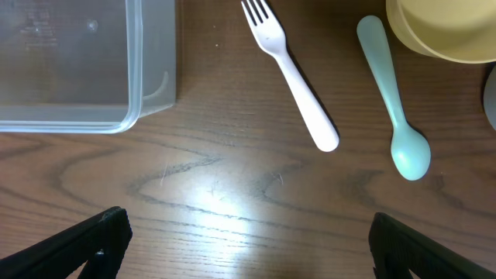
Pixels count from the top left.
- How far away from the fingertips is the pale blue-green spoon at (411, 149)?
- My estimate: 20.8 cm.
- Need to know: does aligning with the yellow bowl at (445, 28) require a leftward move of the jaws? Yes or no?
- no
- Along the gripper's own up/down axis, how far is the white fork from the gripper's pointing line?
- Estimate: 6.8 cm up.
- How far from the camera would you say the white fork is?
- Maybe 23.0 cm.
- How should I move, left or right, to get my gripper in line with the white fork?
- Easy: right.
- the depth at the yellow bowl?
- Approximately 21.7 cm.
- In the gripper's own coordinates, how far up or down is the yellow bowl from its approach axis?
- Roughly 6.8 cm up.
